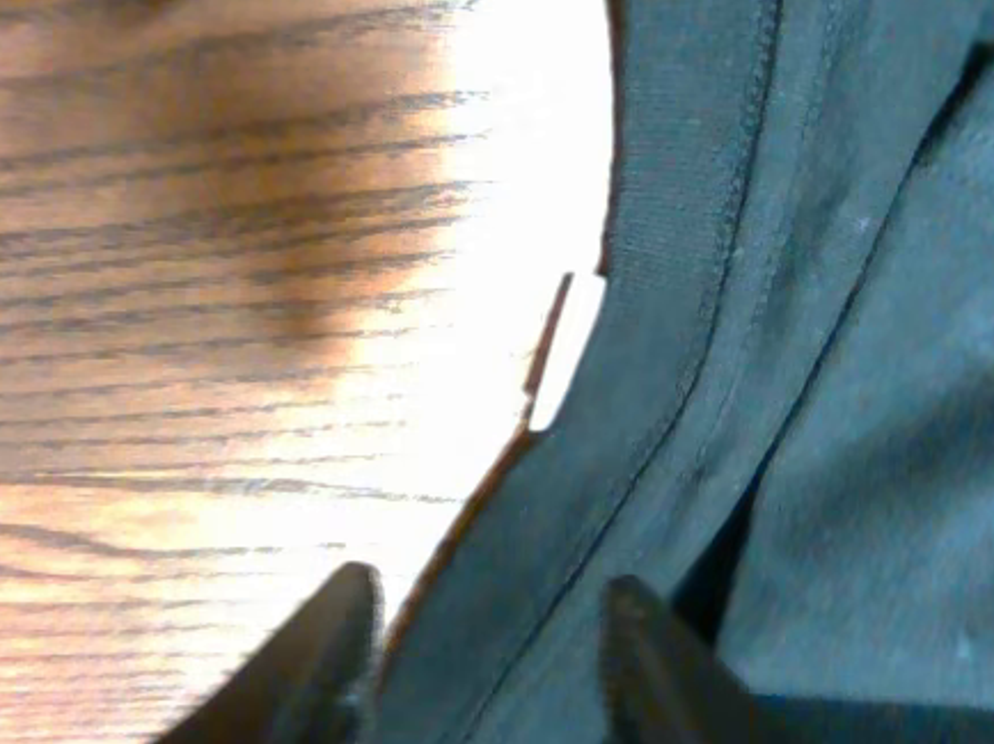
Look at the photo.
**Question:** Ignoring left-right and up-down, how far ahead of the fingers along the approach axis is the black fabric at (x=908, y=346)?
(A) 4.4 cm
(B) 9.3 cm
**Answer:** (A)

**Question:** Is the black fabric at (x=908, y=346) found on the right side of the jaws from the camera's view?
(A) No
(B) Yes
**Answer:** (B)

